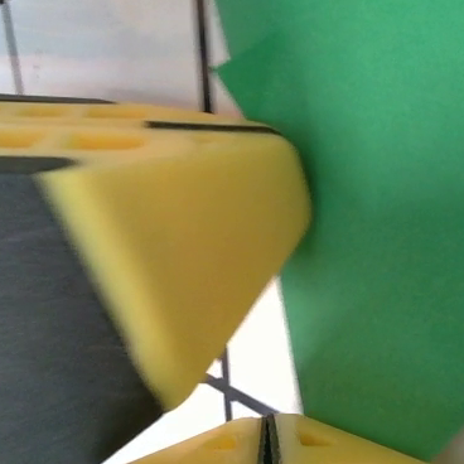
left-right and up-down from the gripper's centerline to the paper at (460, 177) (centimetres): 2.4 right; 5.3 up
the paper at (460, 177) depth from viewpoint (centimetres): 6.4
